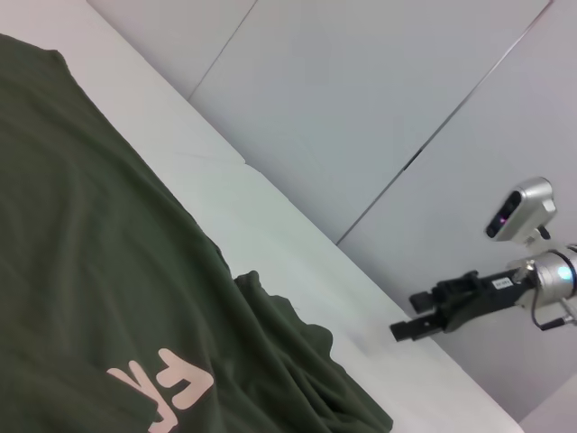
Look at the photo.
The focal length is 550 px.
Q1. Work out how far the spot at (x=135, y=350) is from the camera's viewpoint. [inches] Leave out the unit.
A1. 14.3

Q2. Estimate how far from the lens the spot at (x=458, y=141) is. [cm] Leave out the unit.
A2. 83.0

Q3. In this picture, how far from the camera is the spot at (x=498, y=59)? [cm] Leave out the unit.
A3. 80.2

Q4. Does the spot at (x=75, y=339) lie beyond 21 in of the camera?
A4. No

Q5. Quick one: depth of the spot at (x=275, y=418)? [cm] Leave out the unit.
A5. 39.8

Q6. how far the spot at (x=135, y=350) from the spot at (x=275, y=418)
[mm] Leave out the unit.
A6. 113

